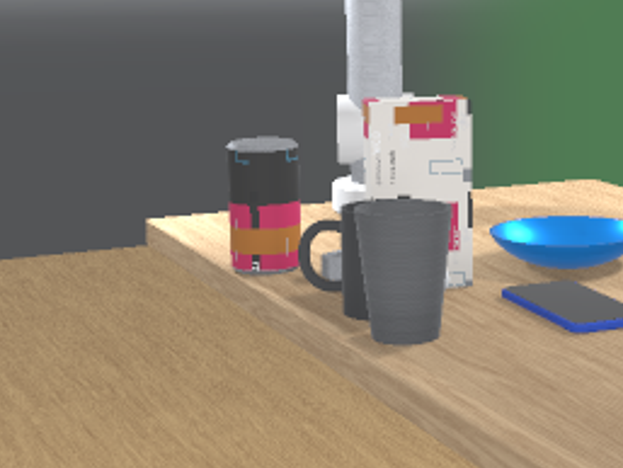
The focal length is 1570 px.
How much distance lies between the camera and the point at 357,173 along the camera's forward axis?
5.852ft

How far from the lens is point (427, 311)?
1226 millimetres

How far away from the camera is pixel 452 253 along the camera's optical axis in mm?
1409

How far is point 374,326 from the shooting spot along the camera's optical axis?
48.82 inches

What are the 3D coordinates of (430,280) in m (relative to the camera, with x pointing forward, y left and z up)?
(1.219, -0.091, -0.036)

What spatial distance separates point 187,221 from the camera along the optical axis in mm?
1777

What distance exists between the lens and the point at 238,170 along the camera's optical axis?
1.481 metres

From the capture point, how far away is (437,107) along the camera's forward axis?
4.535 feet

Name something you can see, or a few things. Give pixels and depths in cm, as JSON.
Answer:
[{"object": "phone", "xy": [575, 306], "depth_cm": 129.5}, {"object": "cup", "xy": [403, 267], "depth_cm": 121.0}, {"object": "can", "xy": [263, 204], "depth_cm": 147.9}, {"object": "bowl", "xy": [568, 234], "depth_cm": 156.5}]

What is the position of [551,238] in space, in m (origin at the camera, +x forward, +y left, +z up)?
(1.561, -0.238, -0.005)

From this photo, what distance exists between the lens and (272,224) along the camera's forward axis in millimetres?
1483
